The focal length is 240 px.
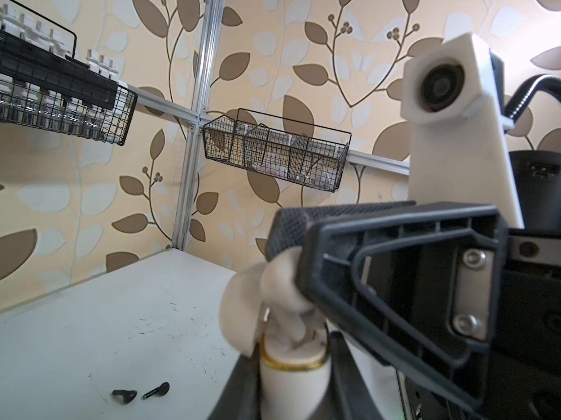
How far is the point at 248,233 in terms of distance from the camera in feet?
2.676

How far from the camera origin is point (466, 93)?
0.332 ft

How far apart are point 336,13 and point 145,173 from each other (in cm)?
67.3

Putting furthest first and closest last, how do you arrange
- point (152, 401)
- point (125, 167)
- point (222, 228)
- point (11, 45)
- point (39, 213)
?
1. point (222, 228)
2. point (125, 167)
3. point (39, 213)
4. point (152, 401)
5. point (11, 45)

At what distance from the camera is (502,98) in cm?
10.1

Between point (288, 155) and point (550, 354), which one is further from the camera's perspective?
point (288, 155)

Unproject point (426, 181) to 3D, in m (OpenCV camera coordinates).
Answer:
(0.078, -0.014, 0.123)

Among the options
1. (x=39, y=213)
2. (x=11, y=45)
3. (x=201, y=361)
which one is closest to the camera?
(x=11, y=45)

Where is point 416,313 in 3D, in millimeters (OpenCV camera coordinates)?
(51, 37, 88)

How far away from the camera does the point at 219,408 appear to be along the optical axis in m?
0.063

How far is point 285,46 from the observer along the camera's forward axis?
710 millimetres

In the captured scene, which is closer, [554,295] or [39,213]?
[554,295]

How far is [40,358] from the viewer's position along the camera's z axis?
1.274ft

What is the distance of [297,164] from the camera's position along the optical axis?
646mm

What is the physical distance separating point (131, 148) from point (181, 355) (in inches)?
18.84

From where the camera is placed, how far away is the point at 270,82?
735mm

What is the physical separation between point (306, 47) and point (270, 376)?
794mm

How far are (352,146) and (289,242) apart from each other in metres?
0.666

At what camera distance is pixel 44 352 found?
0.400 m

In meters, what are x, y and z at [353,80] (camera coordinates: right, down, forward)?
(0.205, -0.339, 0.660)

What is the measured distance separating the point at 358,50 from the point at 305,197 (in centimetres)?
41.2

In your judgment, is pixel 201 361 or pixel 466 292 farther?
pixel 201 361

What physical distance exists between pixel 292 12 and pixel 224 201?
1.879 ft
